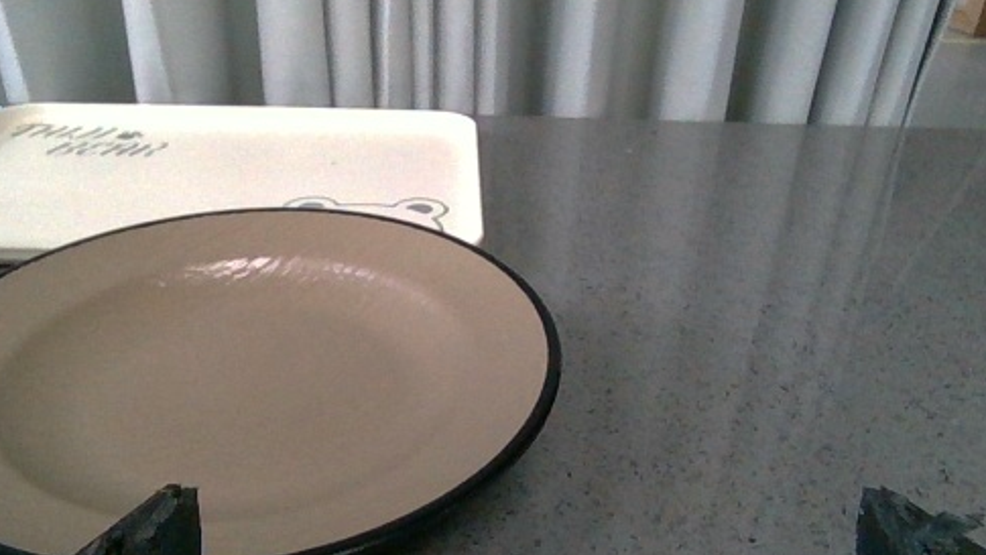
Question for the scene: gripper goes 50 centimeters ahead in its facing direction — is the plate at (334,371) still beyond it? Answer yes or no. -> no
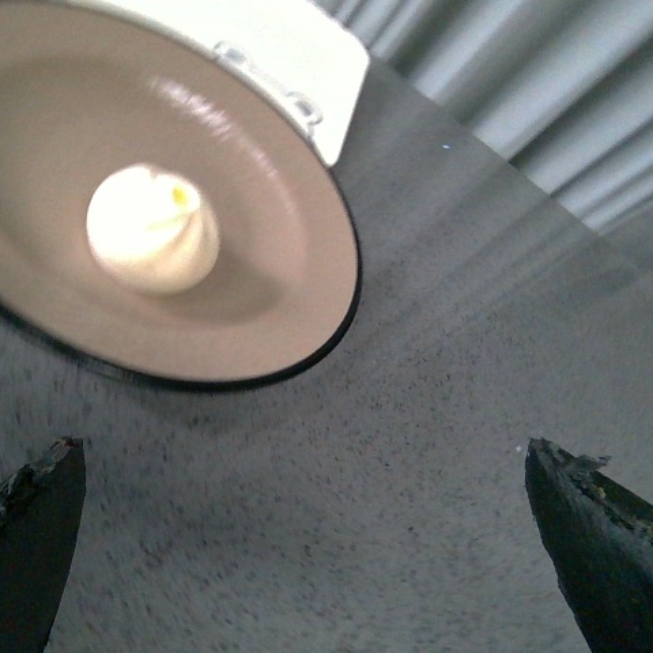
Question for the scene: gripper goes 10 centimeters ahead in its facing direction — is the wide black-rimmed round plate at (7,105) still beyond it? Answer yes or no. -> yes
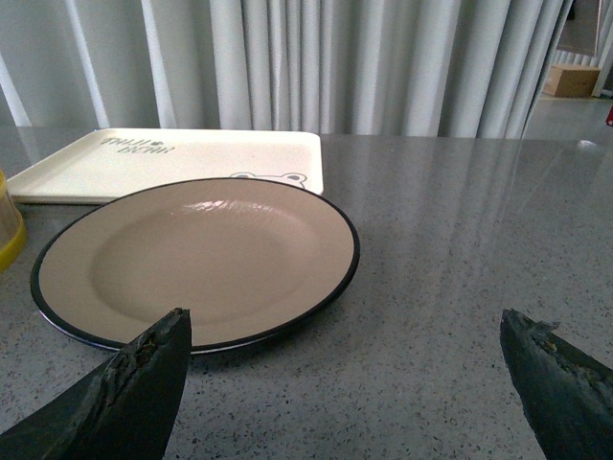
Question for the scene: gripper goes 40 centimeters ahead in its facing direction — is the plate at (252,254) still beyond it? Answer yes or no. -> no
